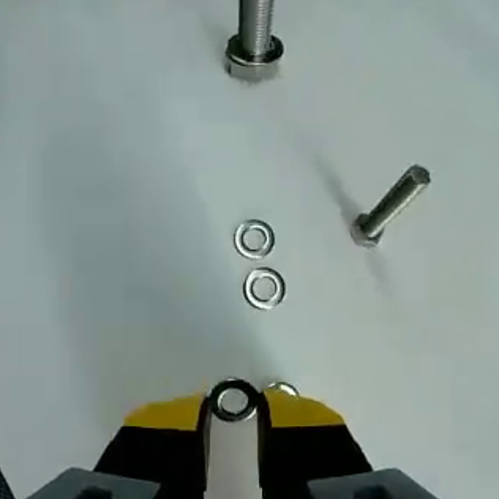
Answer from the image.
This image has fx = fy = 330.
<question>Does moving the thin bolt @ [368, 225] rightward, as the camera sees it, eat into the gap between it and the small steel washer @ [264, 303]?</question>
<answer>No</answer>
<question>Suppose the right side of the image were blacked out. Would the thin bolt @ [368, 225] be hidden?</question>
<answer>Yes</answer>
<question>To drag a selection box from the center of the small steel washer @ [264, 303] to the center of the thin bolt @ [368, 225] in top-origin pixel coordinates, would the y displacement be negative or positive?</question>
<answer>Negative</answer>
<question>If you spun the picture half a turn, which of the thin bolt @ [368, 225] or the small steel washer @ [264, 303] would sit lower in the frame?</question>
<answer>The thin bolt</answer>
